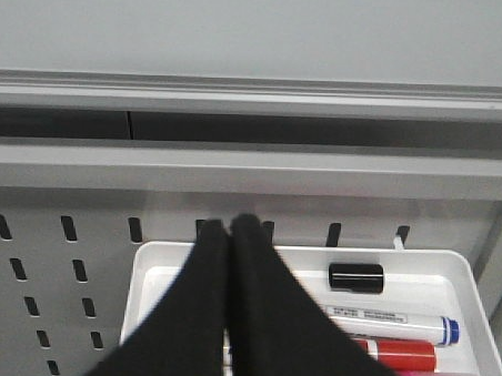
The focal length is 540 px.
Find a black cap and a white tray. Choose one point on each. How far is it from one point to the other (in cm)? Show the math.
Black cap: pixel (354, 275), depth ≈ 33.5 cm
White tray: pixel (463, 282), depth ≈ 32.7 cm
Gap across the image ≈ 6.3 cm
Depth gap = 33.5 - 32.7 = 0.8 cm
Straight-line distance = √(gap across the image² + depth gap²) = √(6.3² + 0.8²) = 6.4 cm
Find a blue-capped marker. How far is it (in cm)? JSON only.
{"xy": [397, 323], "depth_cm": 30.5}
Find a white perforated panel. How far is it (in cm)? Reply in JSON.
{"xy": [42, 267], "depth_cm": 35.7}
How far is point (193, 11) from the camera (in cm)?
23.4
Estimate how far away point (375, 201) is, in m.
0.314
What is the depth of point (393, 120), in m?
0.269
